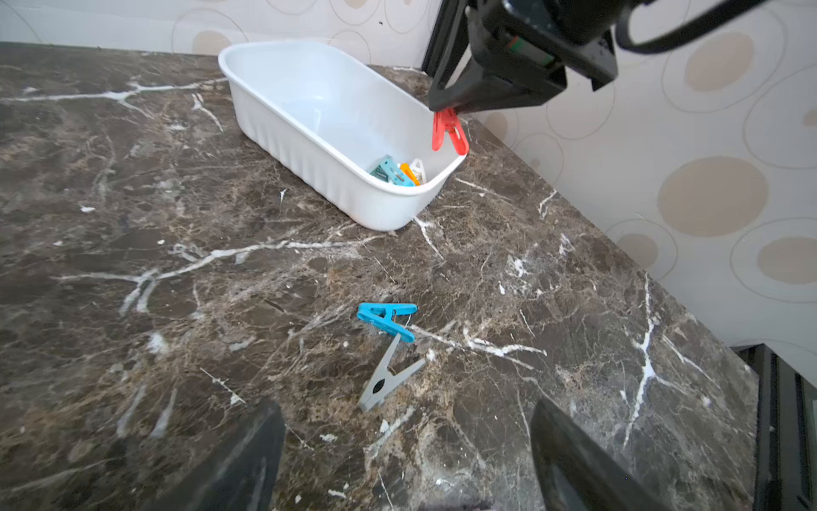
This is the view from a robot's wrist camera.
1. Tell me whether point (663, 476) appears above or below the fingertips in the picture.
Below.
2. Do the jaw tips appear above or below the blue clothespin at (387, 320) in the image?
Below.
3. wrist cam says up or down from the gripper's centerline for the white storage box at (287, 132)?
Up.
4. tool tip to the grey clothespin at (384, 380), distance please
~108 mm.
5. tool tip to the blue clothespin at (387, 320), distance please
~131 mm.
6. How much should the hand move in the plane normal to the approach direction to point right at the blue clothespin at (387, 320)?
14 mm to the left, 58 mm down.
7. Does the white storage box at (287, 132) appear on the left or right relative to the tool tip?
Left.
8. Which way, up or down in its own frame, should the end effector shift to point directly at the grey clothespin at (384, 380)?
Down.
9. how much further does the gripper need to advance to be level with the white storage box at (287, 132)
~212 mm.
